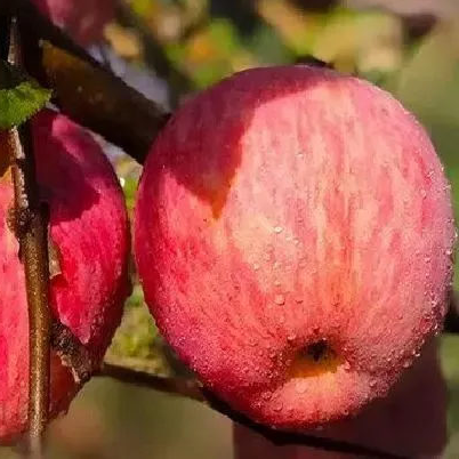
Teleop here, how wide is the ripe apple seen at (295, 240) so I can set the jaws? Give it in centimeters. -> 7.6
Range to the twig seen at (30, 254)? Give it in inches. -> 17.3
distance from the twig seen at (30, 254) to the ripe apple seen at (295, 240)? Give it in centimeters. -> 6.3
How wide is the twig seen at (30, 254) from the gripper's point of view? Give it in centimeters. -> 0.6
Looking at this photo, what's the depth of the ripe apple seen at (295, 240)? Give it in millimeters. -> 453
